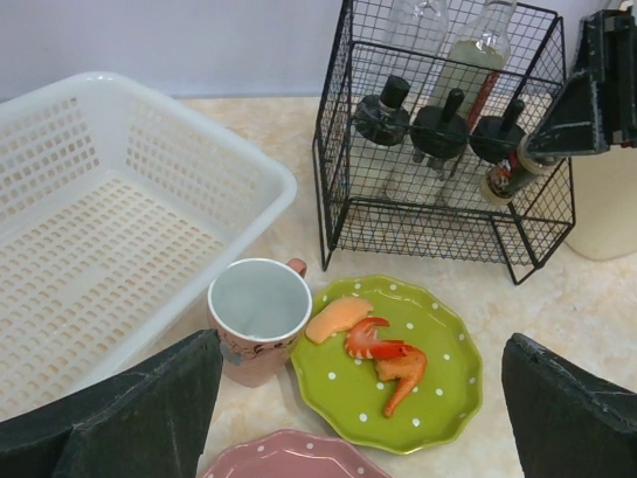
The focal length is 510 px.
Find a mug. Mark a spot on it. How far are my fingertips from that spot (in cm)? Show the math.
Where the fingertips would meet: pixel (356, 346), depth ≈ 14.9 cm
Mug: pixel (260, 303), depth ≈ 45.4 cm
Ahead = object depth − fingertip depth = 45.4 − 14.9 = 30.5 cm
Right of the fingertips ≈ -8.7 cm
Down from the fingertips ≈ 0.1 cm
Total distance = √(ahead² + right² + down²) = √(30.5² + (-8.7)² + 0.1²) = 31.7 cm
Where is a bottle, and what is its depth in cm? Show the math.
Location: (480, 49)
Edge pixels: (454, 43), (501, 67)
Size in pixels = √((501 − 454)² + (67 − 43)²) = 53 px
Real size ≈ 5.7 cm
Distance from the camera = focal length × real size / size in pixels = 510 × 5.7 / 53 = 54.8 cm
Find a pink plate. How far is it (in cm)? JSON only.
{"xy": [288, 476], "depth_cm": 41.1}
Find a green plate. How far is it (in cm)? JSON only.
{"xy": [343, 390], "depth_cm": 47.2}
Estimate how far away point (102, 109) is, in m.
0.525
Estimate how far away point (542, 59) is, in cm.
62.1
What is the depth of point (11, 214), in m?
0.487
